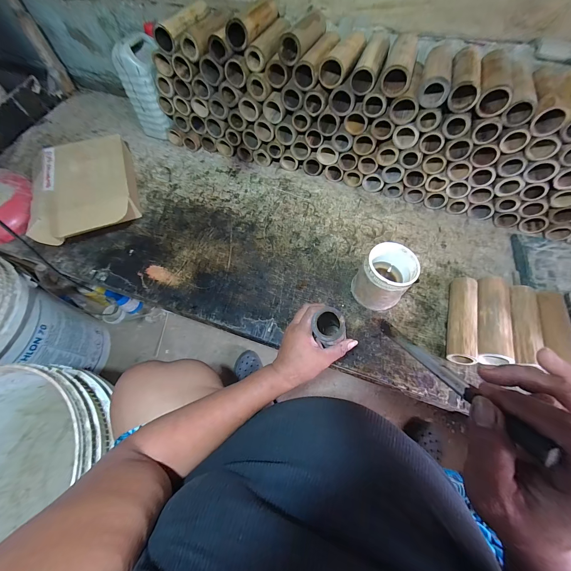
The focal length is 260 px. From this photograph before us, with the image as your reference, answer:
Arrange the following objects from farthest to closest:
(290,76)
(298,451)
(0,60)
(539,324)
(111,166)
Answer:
(0,60) > (111,166) > (290,76) > (539,324) > (298,451)

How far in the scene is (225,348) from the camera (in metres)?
1.070

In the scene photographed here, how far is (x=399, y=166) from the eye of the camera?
66.6cm

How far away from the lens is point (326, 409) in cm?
35.8

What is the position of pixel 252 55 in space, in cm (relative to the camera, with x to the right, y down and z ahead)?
(-7.5, -51.9, 59.2)

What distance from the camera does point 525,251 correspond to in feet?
2.175

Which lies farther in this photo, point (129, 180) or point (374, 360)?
point (129, 180)

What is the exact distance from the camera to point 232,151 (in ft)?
2.630

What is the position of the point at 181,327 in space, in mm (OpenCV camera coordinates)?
(-444, 180, 1124)

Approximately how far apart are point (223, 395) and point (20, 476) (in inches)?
30.66

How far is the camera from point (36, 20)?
33.51 inches

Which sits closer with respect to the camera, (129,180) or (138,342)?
(129,180)

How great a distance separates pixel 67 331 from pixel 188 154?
70.7 centimetres

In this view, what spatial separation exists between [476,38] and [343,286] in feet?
2.132

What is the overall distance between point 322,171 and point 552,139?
490mm

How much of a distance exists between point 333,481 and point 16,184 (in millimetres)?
1025

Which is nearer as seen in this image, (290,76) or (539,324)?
(539,324)

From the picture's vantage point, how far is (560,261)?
647 mm

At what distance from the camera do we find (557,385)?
0.182 m

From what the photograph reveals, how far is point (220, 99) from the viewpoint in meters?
0.688

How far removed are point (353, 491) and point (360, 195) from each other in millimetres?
688

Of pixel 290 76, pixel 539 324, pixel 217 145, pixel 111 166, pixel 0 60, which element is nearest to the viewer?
pixel 539 324

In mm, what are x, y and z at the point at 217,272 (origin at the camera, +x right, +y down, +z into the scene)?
(-161, -30, 627)
